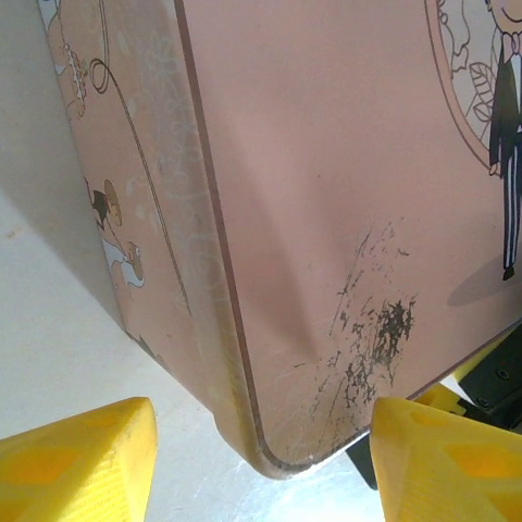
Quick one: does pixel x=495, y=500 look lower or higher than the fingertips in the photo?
Lower.
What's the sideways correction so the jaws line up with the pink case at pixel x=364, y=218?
Right by 2.2 cm.
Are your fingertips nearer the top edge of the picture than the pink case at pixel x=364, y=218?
No.
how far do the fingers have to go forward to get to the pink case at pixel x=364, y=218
1.8 cm.
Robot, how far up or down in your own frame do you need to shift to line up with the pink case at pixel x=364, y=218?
Up by 4.0 cm.
